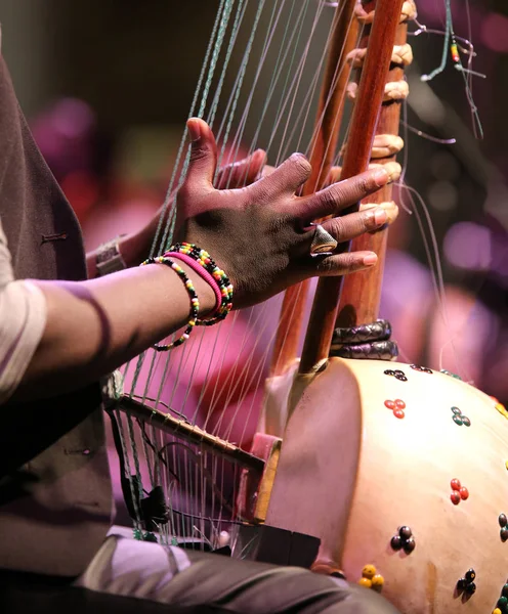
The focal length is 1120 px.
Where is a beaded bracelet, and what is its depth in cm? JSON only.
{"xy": [191, 296], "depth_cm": 98.2}
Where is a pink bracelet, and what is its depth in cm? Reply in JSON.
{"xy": [201, 274], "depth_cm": 100.6}
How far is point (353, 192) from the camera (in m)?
1.052
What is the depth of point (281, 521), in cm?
119.7
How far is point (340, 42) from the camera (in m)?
1.378
